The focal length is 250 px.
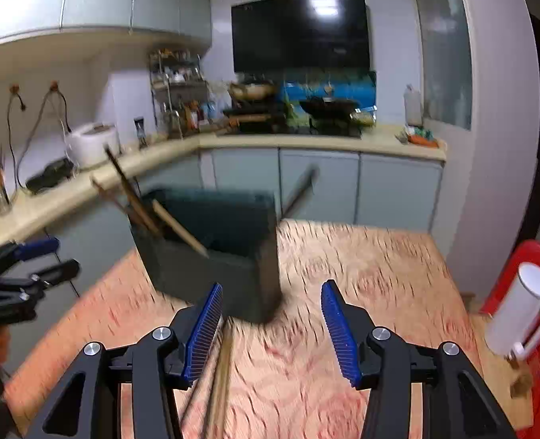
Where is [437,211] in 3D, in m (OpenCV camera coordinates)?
(0.744, -0.042, 0.909)

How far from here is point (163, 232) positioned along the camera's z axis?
31.3 cm

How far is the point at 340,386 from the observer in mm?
219

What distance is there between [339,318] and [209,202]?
0.238 metres

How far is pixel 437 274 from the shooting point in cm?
36.0

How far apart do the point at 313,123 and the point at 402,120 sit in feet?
1.928

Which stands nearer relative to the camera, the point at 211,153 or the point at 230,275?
the point at 230,275

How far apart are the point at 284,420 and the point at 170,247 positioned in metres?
0.246

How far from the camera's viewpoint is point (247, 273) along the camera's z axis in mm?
264

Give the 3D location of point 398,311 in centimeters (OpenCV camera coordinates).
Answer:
(18.8, 13.3, 30.5)

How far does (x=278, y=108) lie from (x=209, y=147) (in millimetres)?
471

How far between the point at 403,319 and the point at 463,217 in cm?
62.9

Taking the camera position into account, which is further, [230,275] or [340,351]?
[230,275]

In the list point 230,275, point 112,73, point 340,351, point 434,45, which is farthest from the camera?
point 112,73

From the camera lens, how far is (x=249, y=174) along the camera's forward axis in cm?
119.4

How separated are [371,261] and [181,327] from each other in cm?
40.1

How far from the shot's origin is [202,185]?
1308 millimetres

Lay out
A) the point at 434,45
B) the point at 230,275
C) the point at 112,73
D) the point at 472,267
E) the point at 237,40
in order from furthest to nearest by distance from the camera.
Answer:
the point at 237,40, the point at 112,73, the point at 434,45, the point at 472,267, the point at 230,275

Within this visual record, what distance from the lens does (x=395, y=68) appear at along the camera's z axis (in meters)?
1.138

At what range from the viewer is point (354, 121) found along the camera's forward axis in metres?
1.386

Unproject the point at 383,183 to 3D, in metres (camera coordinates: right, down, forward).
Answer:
(0.492, -0.160, 0.987)

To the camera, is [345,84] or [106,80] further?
[345,84]

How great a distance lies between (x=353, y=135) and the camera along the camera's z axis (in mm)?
1061
